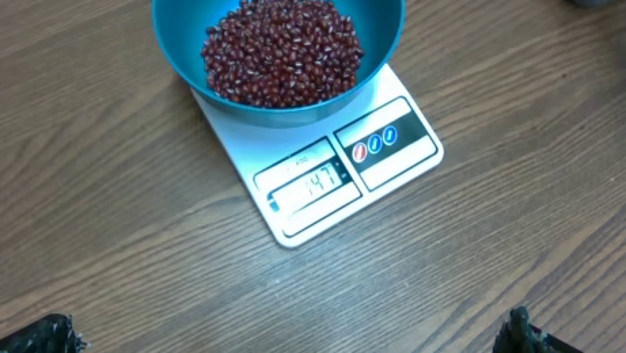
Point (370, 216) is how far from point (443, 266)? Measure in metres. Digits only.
0.068
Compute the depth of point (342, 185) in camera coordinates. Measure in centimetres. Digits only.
34.5
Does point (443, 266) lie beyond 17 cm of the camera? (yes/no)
yes
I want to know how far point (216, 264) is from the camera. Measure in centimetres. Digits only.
33.7
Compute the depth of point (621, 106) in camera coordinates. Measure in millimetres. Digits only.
398
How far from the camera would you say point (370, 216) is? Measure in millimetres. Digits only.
355
